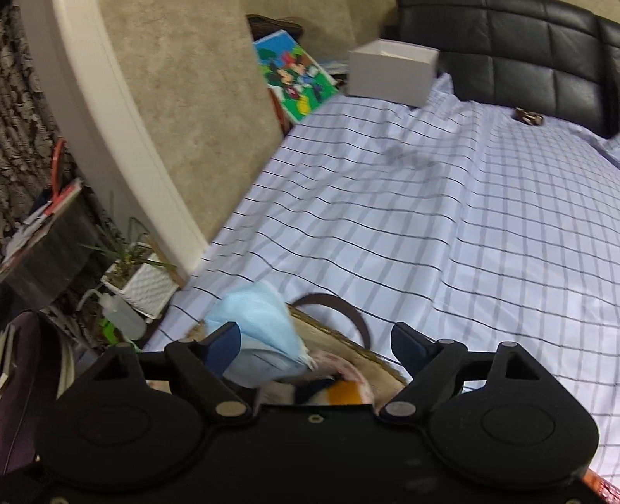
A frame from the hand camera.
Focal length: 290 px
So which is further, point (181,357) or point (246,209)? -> point (246,209)
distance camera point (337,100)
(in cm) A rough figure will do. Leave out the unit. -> 64
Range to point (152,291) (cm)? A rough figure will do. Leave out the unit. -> 55
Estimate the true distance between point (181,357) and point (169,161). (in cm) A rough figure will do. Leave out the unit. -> 45
